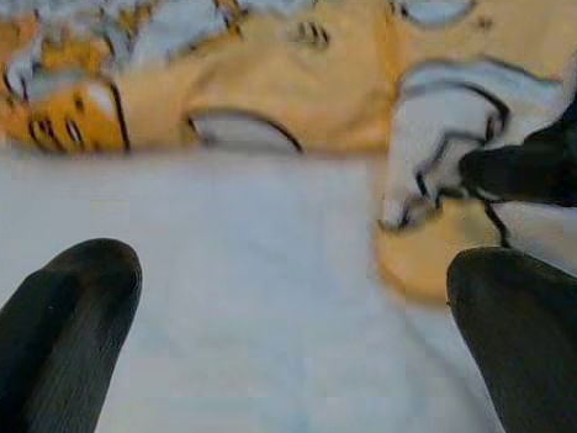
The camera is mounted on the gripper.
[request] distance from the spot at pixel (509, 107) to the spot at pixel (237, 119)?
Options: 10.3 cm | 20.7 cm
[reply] 20.7 cm
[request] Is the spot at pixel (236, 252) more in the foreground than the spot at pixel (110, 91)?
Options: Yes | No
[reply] Yes
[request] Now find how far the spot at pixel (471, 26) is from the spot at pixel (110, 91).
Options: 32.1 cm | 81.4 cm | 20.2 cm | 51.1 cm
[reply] 32.1 cm
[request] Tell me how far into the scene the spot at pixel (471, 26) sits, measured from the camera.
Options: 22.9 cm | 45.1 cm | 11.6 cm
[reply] 45.1 cm
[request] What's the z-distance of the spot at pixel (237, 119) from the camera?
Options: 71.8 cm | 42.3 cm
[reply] 42.3 cm
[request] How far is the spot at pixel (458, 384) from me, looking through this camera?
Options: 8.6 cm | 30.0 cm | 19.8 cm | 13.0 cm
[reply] 30.0 cm
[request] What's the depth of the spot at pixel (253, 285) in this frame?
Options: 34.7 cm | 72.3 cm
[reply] 34.7 cm
